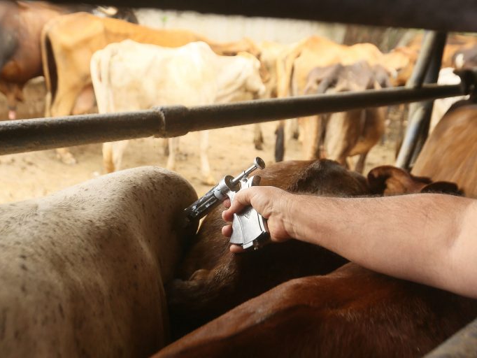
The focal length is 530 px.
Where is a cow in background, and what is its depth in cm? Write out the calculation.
Pixel: (91, 40)
Opposite edges: (45, 73), (249, 40)
Apparent span = sqrt((249 - 45)**2 + (73 - 40)**2) = 207 px
Real span ~ 169.0 cm
Depth = focal length * real span / apparent span = 530 * 169.0 / 207 = 432.7 cm
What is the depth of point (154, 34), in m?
4.508
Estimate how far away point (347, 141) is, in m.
3.917
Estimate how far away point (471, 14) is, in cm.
112.1
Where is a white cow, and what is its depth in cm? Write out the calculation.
Pixel: (169, 84)
Opposite edges: (95, 91), (260, 77)
Apparent span = sqrt((260 - 95)**2 + (91 - 77)**2) = 166 px
Real span ~ 122.0 cm
Depth = focal length * real span / apparent span = 530 * 122.0 / 166 = 389.5 cm
